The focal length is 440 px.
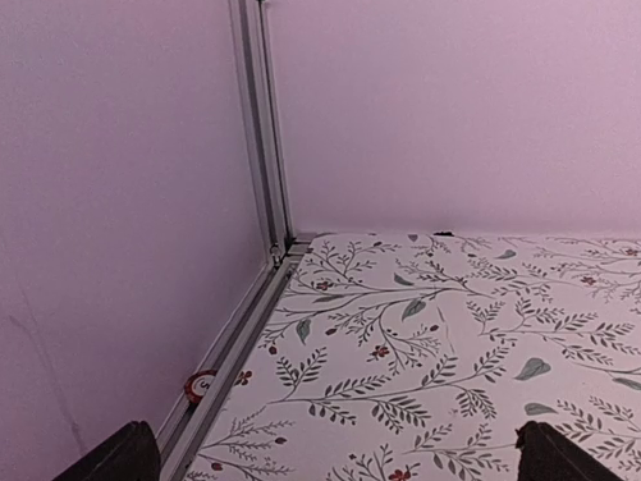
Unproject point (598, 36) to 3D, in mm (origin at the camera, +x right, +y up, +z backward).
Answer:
(289, 214, -357)

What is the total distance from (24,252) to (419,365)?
273mm

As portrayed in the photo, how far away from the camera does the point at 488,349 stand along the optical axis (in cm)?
31.2

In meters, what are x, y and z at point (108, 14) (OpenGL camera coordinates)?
(-0.148, 0.155, -0.250)

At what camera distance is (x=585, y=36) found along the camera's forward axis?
36.2 cm

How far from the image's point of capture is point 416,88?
0.438 meters

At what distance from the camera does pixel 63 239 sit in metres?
0.235

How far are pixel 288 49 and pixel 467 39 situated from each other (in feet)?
0.637

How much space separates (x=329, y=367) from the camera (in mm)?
319

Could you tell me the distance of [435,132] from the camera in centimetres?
45.5

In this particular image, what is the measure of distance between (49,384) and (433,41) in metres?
0.448

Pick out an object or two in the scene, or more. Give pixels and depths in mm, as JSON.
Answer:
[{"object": "metal post", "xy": [260, 99], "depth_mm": 468}]

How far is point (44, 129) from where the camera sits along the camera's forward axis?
213 mm

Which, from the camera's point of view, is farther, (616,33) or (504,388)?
(616,33)

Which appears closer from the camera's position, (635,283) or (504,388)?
(504,388)

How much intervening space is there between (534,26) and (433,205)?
0.766 ft

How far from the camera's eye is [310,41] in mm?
441

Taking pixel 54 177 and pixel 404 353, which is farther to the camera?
pixel 404 353
